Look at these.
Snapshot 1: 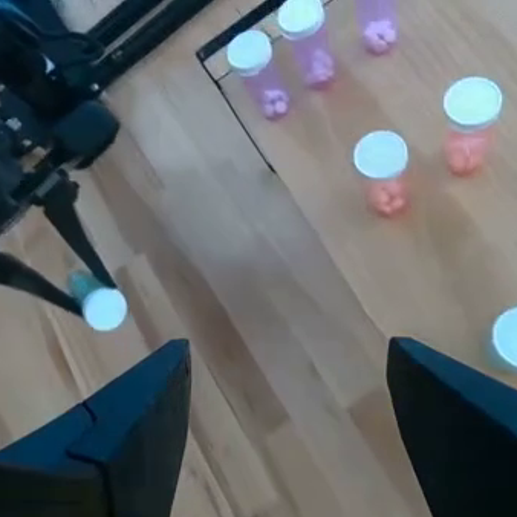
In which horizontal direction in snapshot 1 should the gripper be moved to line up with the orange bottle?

right

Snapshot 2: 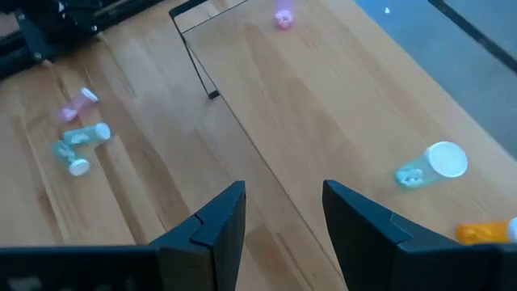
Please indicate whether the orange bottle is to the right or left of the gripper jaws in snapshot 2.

right

